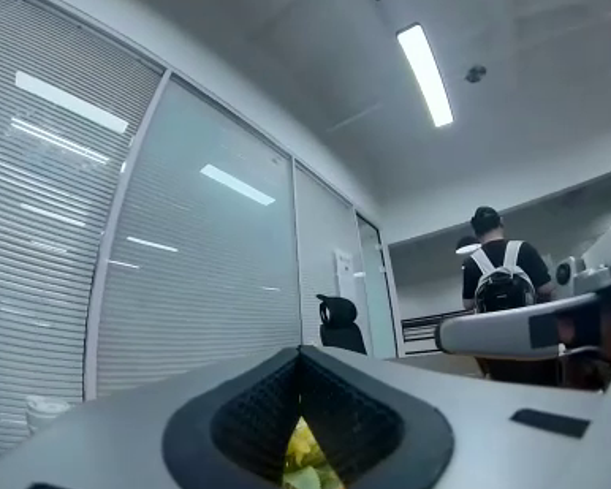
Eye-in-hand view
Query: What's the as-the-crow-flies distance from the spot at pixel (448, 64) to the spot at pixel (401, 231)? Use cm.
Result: 232.6 cm.
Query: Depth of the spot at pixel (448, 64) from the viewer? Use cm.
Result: 217.6 cm.
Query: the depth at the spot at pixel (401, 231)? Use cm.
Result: 340.9 cm.
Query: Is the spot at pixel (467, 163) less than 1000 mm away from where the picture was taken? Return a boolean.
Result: False
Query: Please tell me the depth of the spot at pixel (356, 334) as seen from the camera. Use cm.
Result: 134.1 cm.
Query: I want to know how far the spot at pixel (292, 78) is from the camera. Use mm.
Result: 2337 mm.
